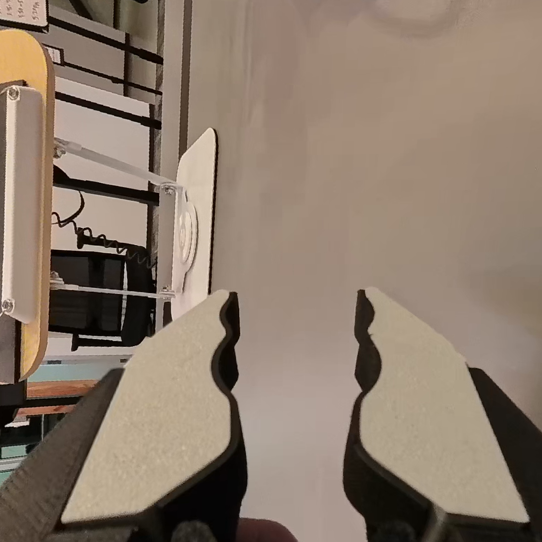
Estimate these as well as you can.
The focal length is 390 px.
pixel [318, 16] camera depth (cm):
26.5
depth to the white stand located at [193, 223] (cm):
46.9
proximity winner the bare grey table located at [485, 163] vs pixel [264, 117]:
bare grey table located at [485, 163]
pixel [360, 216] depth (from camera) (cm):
20.5
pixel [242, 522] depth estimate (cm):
9.6
